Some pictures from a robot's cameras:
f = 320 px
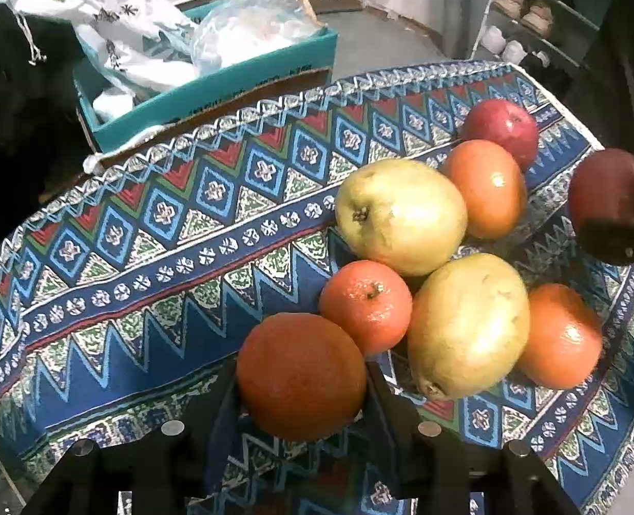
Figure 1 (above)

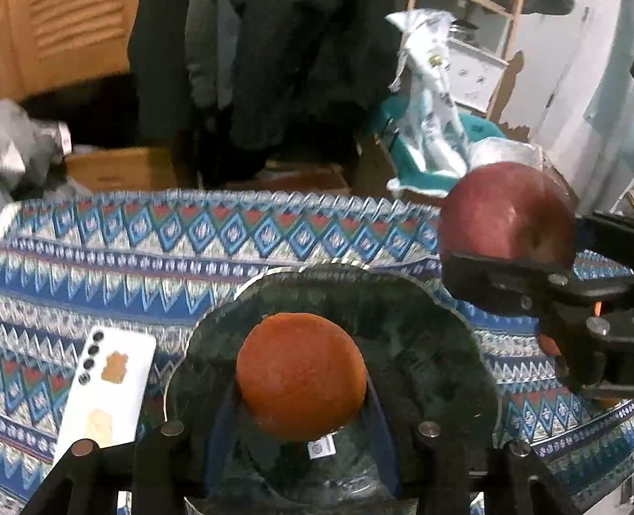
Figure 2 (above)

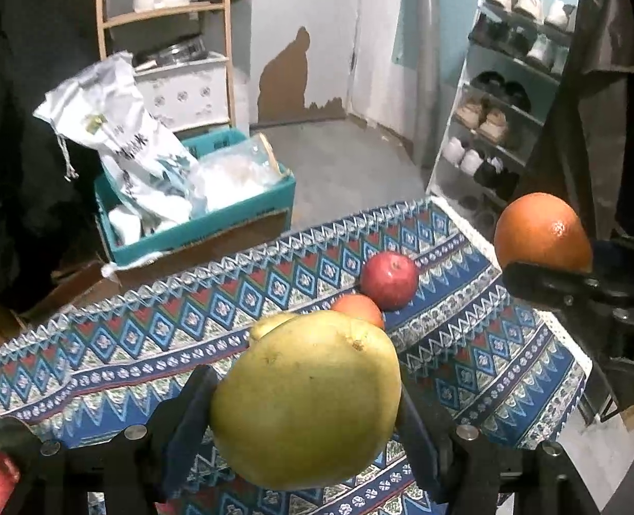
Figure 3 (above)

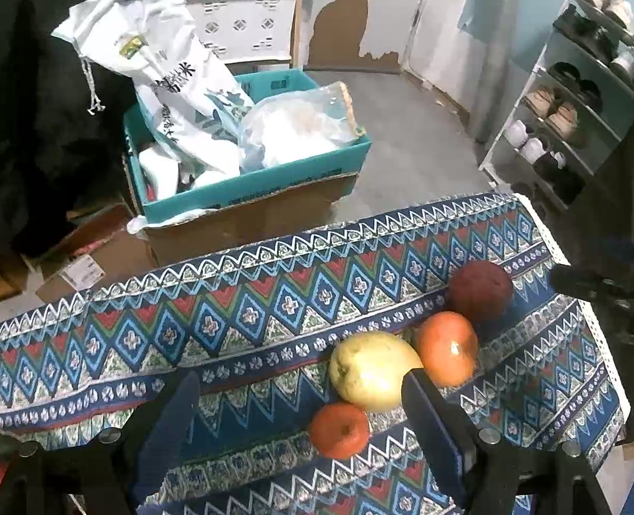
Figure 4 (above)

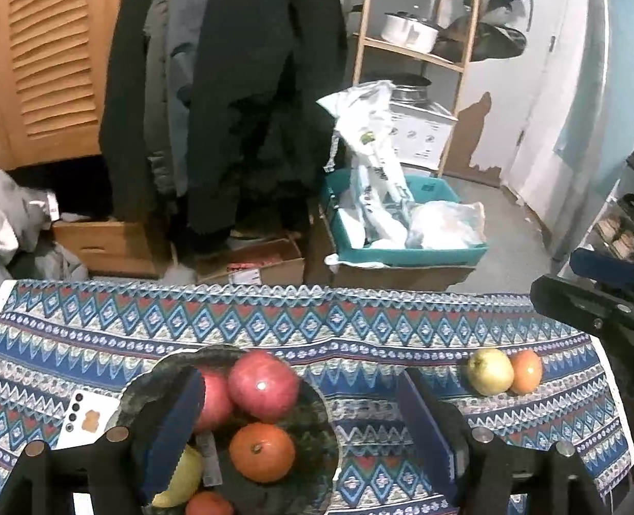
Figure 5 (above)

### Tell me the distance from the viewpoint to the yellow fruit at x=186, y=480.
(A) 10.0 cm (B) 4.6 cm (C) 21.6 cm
(C)

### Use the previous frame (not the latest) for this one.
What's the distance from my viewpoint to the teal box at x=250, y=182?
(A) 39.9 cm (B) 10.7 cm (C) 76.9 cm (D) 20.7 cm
(A)

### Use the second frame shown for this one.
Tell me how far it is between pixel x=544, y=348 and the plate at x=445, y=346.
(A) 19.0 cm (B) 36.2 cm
(A)

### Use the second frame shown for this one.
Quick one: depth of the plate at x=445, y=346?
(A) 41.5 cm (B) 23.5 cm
(B)

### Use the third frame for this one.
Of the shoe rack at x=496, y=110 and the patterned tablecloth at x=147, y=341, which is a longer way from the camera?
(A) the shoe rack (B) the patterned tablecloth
(A)

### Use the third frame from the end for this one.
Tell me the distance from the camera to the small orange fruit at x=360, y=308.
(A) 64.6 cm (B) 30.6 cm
(B)

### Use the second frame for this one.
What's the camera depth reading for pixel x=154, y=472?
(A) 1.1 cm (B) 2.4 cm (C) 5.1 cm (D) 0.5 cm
(C)

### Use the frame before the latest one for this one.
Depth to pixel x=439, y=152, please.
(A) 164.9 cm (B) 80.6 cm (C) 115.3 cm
(C)

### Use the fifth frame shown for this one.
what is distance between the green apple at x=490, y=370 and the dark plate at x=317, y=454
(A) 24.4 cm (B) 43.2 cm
(A)

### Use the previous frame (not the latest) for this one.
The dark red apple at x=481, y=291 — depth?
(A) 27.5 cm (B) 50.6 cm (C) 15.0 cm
(A)

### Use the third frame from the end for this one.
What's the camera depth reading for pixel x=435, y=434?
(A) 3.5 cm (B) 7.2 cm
(B)

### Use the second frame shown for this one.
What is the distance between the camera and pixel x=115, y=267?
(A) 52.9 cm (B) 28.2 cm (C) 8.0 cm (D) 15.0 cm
(B)

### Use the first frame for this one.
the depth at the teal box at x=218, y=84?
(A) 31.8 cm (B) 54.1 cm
(A)

